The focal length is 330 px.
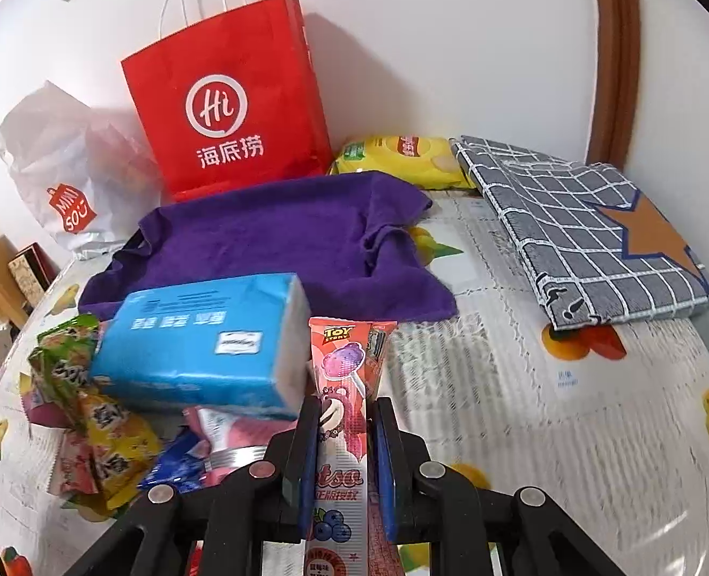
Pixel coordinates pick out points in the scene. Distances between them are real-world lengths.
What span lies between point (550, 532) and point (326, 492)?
6.2 cm

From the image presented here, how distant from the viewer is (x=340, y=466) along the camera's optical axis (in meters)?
0.087

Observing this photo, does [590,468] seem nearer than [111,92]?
Yes

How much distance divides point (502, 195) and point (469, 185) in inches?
3.93

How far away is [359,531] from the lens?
7.2cm

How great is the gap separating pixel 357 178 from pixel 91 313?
33.7 centimetres

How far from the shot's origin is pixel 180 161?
38.1 centimetres

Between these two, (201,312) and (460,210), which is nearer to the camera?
(201,312)

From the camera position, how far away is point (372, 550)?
0.070 m

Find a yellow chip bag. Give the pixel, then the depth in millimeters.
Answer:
(400,157), 404 millimeters

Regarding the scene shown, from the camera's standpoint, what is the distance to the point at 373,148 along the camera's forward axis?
1.362ft

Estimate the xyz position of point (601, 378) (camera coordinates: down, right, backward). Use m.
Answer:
(0.059, 0.178, -0.183)

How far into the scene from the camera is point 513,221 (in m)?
0.271

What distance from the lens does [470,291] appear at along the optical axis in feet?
0.857

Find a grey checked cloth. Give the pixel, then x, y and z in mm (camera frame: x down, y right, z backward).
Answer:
(587, 237), at (-58, 238, -276)

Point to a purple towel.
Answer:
(276, 242)

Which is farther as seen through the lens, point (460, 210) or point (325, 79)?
point (325, 79)

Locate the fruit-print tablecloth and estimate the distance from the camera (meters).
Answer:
[582, 441], 0.155 meters

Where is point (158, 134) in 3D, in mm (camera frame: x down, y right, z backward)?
(-212, -256, -351)

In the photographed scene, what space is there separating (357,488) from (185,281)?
309 mm

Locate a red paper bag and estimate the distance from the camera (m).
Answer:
(228, 109), 0.335 m

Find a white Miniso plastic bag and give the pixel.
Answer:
(67, 173)

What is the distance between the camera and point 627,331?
0.209 metres
